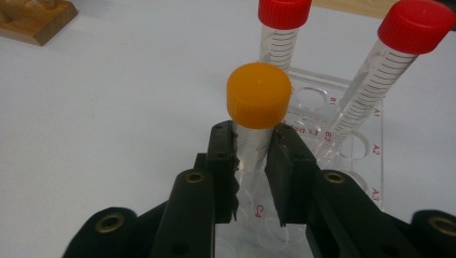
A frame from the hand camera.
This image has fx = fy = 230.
Can I get the width of the orange cap? Roughly is fine. Answer in a sentence.
The breadth of the orange cap is about 16 millimetres.
How far is the orange cap from where the picture was taken? Roughly is fine. Answer in a sentence.
The range from the camera to the orange cap is 61 millimetres.
